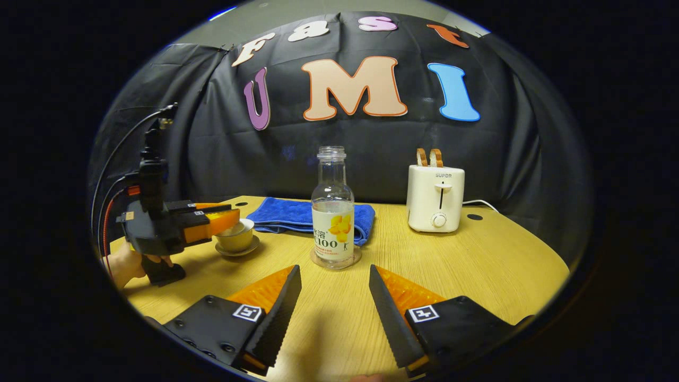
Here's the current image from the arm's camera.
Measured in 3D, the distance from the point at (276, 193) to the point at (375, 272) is 67.1 centimetres.
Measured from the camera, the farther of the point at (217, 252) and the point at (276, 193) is the point at (276, 193).
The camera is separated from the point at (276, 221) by 38.6 centimetres.
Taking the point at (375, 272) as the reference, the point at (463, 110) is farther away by 27.4 centimetres.
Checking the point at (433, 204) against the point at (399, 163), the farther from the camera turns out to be the point at (399, 163).
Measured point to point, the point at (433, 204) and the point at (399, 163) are 26.4 centimetres apart.
